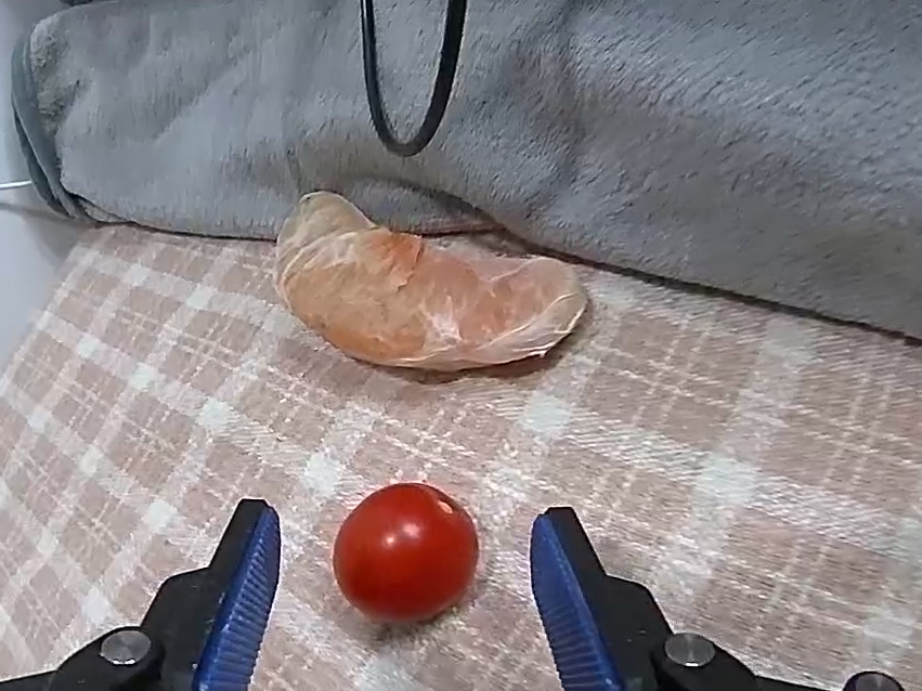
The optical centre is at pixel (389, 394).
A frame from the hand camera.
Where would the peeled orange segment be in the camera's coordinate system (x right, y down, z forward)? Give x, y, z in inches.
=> (0.0, -0.5, 6.8)
